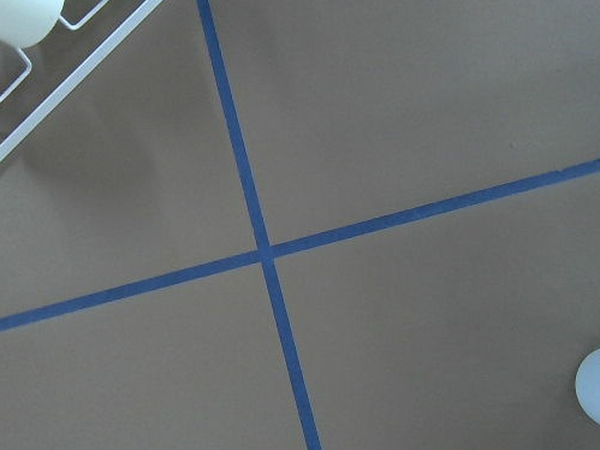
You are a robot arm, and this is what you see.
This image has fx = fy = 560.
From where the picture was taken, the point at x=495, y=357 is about 16.3 in away.
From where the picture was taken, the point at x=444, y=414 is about 16.0 in away.
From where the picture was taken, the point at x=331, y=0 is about 18.3 in away.
